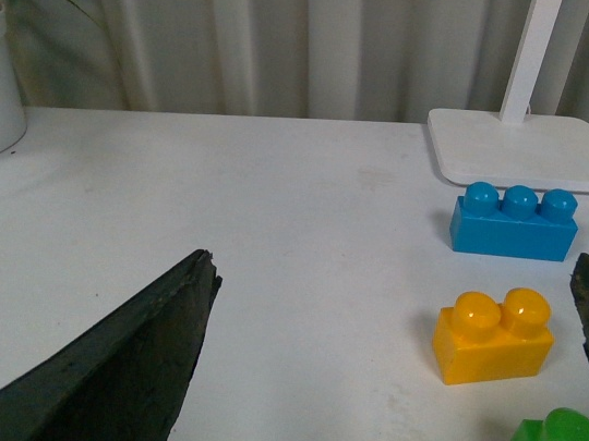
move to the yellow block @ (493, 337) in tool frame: Right by 7.5 cm, down by 13.7 cm, forward by 9.7 cm.
